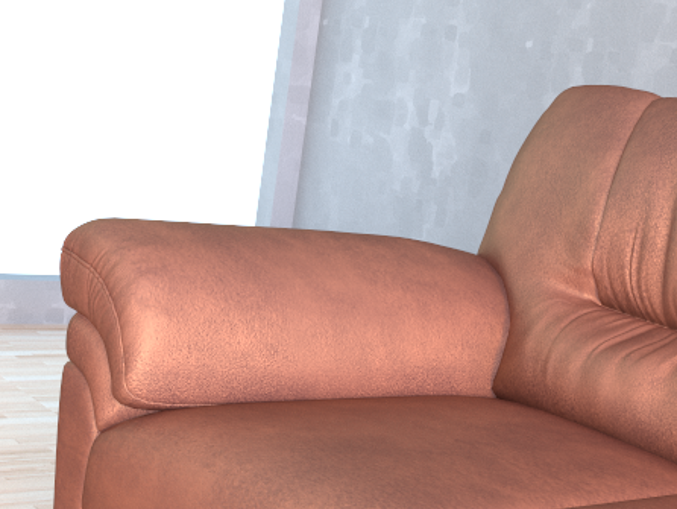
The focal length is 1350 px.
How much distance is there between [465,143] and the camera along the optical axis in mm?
4008

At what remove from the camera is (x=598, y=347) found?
77.8 inches

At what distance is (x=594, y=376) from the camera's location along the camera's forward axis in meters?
1.93

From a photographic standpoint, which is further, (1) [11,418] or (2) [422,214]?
(2) [422,214]

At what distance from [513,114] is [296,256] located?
1894 mm

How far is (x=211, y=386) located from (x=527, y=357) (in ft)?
1.64

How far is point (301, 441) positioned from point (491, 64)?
2.42m

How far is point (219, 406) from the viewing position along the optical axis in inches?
73.8

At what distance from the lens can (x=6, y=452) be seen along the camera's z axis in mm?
2999

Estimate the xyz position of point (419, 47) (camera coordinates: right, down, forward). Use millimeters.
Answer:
(254, -644, 4205)

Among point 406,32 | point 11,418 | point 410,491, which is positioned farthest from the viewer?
point 406,32

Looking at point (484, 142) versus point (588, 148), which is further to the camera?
point (484, 142)

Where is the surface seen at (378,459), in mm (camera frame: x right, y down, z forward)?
(49, 249, 1640)

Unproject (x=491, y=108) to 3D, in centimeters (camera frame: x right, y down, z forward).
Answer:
(45, -43, 392)

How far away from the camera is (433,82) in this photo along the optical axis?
414 centimetres

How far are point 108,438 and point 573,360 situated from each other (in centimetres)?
67

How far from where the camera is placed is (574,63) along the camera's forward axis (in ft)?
11.9

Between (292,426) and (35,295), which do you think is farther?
(35,295)

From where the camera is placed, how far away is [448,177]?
13.3 feet

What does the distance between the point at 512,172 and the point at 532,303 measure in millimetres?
285

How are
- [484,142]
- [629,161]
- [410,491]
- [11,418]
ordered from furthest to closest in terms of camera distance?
[484,142] → [11,418] → [629,161] → [410,491]

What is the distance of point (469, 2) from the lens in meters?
4.01

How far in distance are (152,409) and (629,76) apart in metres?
1.99
